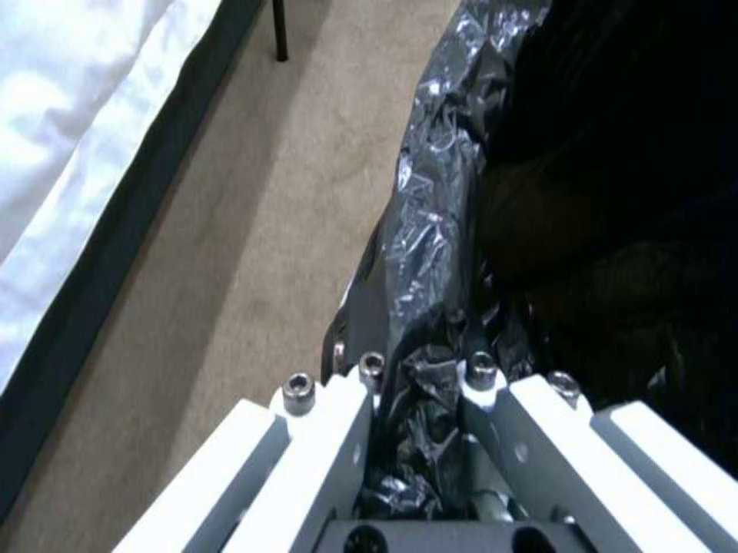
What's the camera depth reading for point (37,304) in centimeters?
21.0 cm
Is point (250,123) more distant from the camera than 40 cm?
Yes
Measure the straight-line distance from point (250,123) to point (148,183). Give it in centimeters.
39.6 cm
